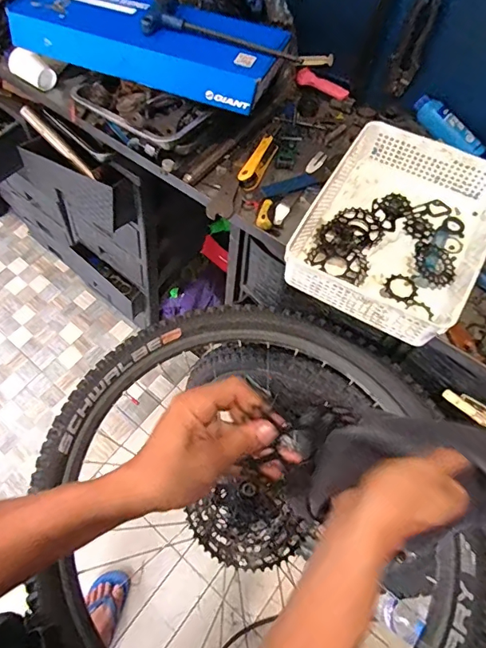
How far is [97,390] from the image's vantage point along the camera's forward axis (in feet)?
2.589

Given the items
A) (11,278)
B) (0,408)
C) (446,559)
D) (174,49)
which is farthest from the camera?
(11,278)

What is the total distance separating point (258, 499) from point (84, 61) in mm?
843

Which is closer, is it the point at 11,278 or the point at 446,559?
the point at 446,559

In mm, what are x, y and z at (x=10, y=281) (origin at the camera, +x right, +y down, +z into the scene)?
(-906, -168, 1659)

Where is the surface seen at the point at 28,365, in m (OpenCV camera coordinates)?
(-0.759, 0.142, 1.525)

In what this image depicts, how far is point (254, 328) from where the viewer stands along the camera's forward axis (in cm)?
87.2

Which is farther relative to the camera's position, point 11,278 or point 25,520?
point 11,278

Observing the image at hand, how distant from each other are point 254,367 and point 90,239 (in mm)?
730

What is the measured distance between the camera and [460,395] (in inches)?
31.92

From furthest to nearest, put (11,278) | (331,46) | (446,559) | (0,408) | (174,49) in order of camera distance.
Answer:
(11,278) → (0,408) → (331,46) → (174,49) → (446,559)

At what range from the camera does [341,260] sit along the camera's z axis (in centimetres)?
75.5

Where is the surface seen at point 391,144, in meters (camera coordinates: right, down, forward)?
(0.249, -0.310, 0.800)

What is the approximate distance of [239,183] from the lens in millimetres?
843

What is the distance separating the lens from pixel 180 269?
1465 mm

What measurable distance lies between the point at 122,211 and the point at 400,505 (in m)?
0.895

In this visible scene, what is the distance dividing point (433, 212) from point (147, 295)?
83.0cm

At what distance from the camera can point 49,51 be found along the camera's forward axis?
2.637 feet

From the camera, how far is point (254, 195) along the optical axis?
31.65 inches

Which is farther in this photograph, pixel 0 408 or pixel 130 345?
pixel 0 408

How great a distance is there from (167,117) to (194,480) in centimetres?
67.9

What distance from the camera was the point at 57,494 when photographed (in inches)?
14.24

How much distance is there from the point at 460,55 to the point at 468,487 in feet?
2.378
